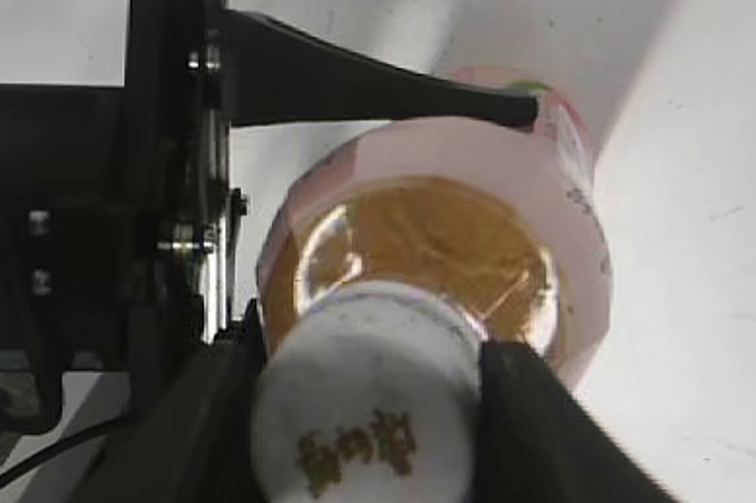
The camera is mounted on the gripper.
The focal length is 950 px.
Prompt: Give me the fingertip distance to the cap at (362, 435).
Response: 0.3 inches

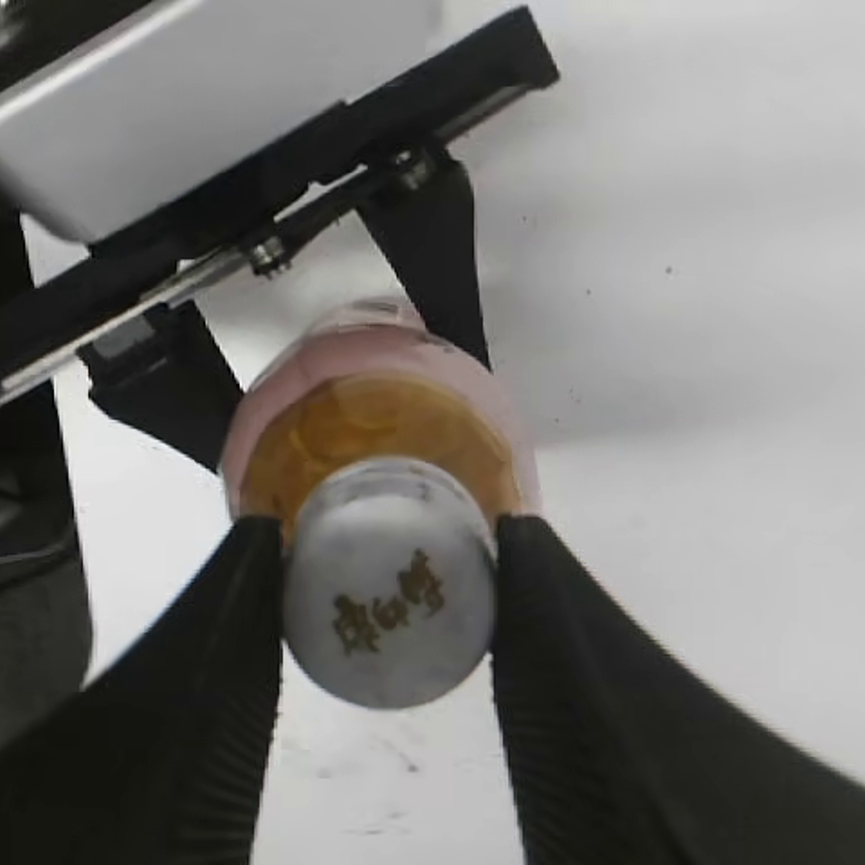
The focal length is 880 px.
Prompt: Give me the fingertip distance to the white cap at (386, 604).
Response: 0.3 inches

